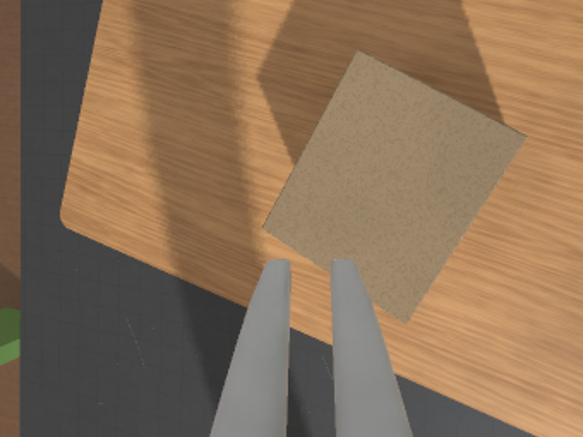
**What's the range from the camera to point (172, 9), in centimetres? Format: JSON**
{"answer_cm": 37.9}

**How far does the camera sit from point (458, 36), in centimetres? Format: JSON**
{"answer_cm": 30.6}

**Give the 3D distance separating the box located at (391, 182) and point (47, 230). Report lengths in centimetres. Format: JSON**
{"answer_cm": 35.8}

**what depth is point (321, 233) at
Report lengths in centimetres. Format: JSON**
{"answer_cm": 26.1}

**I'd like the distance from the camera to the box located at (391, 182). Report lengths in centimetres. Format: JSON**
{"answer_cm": 24.3}

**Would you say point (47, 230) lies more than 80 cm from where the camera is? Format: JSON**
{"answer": false}

